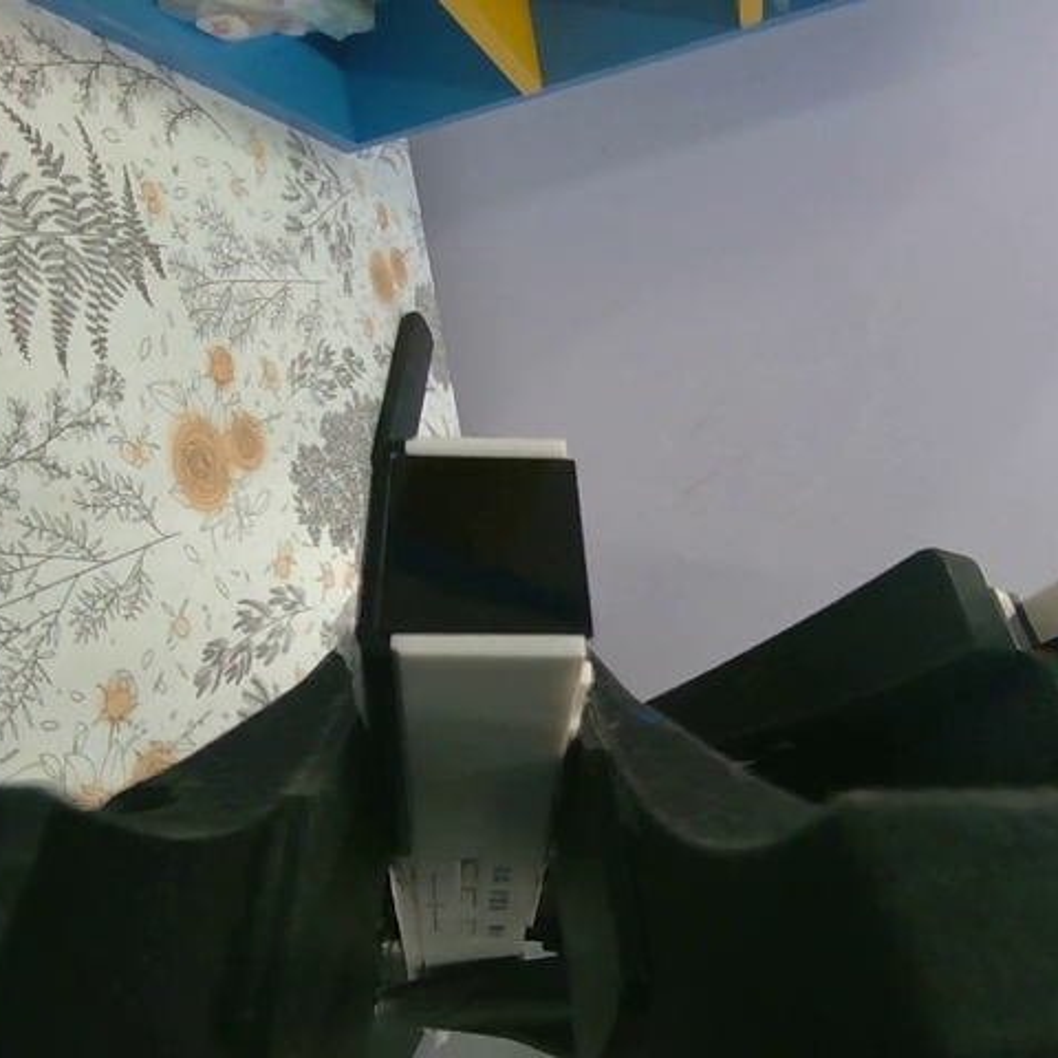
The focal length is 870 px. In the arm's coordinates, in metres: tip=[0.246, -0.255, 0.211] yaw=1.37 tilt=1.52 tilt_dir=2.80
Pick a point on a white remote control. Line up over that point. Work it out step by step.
White remote control: pixel (479, 761)
Going straight down, the gripper lands: left of the picture
Error right in the picture ~ -0.039 m (as if seen from straight overhead; perspective puts the point's pixel right of the landing spot)
Error up in the picture ~ -0.033 m
Picture right, in the arm's axes = (cos(yaw), sin(yaw)) = (cos(1.37), sin(1.37)) = (0.199, 0.980)
Picture up, in the arm's axes = (-sin(yaw), cos(yaw)) = (-0.980, 0.199)
Move = error right * picture right + error up * picture up = -0.039 * (0.199, 0.980) + (-0.033) * (-0.980, 0.199) = (0.025, -0.045) m
New position = tip + move = (0.246, -0.255) + (0.025, -0.045) = (0.271, -0.300) m
Distance to move = sqrt(0.025**2 + (-0.045)**2) = 0.051 m
Lined up already (within 0.02 m)? 0.051 >= 0.02, so no
